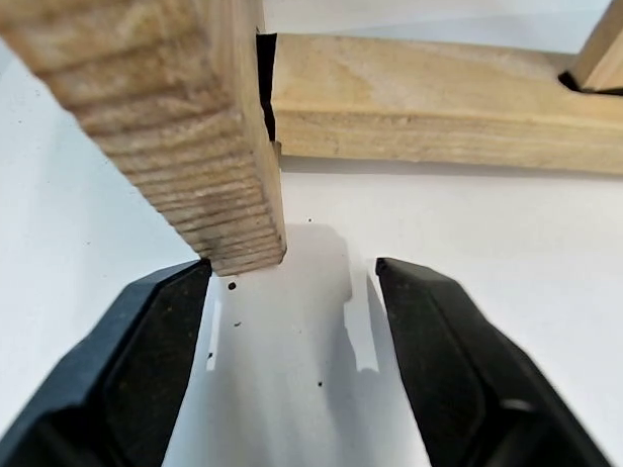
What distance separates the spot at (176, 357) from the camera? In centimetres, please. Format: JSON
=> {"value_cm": 7.3}
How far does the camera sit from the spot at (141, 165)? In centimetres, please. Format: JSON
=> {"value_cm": 6.1}
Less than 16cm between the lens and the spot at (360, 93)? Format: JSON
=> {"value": true}
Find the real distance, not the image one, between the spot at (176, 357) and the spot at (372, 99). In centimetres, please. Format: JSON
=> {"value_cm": 9.2}
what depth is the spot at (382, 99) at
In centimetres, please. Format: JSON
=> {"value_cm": 9.8}
